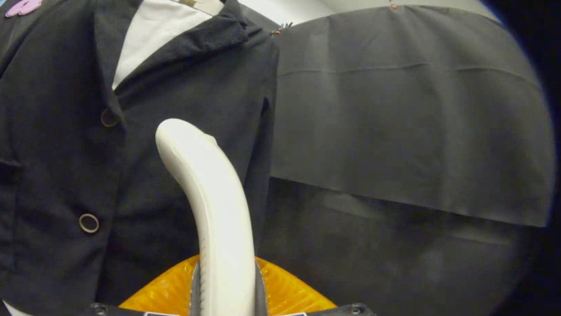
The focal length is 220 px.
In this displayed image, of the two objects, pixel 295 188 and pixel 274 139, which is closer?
pixel 295 188

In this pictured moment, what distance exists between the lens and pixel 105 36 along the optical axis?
0.460 ft

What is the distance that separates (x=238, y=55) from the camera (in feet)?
0.909

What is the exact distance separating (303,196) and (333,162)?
0.117 m

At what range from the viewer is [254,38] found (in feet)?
1.002

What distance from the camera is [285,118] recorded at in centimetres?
64.1

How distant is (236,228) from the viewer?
0.105 meters

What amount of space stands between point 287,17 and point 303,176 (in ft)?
3.584

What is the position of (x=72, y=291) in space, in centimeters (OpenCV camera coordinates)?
(-20.7, 16.3, 10.4)

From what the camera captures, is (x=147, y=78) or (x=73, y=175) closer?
(x=73, y=175)

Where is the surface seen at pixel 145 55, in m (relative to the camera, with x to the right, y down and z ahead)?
(-0.141, -0.137, 0.185)

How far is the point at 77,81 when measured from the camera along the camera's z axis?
13.2 centimetres

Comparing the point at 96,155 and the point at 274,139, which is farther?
the point at 274,139

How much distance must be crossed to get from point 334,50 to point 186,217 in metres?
0.658

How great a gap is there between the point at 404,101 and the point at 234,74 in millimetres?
368

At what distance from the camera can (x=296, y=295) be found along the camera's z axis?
82 millimetres

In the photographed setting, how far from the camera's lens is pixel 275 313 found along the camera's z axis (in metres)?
0.067

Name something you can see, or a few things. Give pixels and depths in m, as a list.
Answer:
- jacket (117,146): 0.170 m
- white shirt (152,33): 0.191 m
- garment steamer (216,241): 0.097 m
- buttons (89,223): 0.144 m
